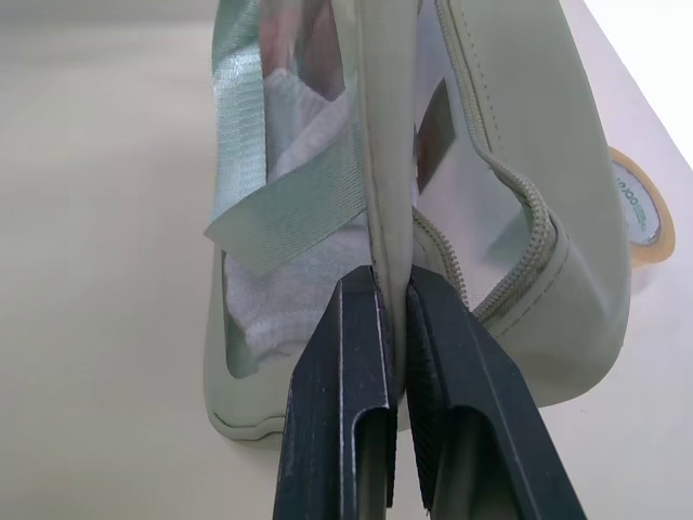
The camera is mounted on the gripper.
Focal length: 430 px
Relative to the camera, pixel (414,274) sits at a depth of 8.0 centimeters.
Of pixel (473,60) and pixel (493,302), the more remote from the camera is pixel (473,60).
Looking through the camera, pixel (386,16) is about 8.3 centimeters away.
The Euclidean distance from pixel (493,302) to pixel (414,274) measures 2.0 centimeters.
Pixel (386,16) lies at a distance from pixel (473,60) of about 4.3 centimeters.
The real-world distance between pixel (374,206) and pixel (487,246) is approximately 3.0 centimeters.
